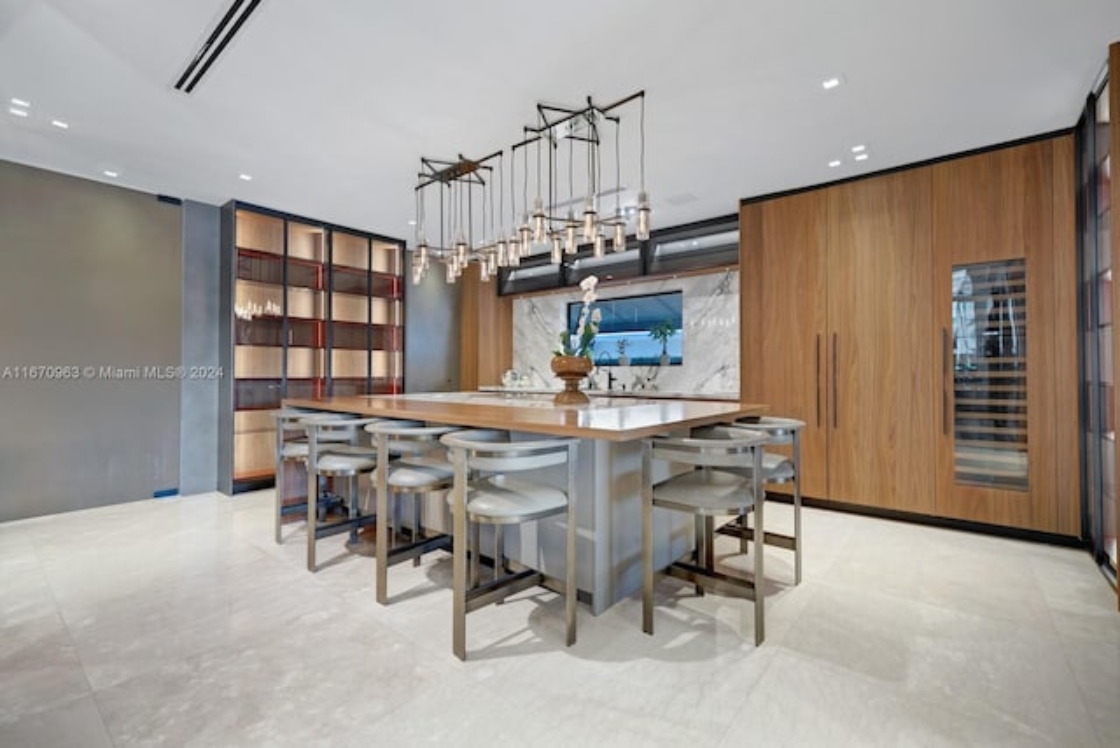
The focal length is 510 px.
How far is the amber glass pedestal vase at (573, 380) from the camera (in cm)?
334.6
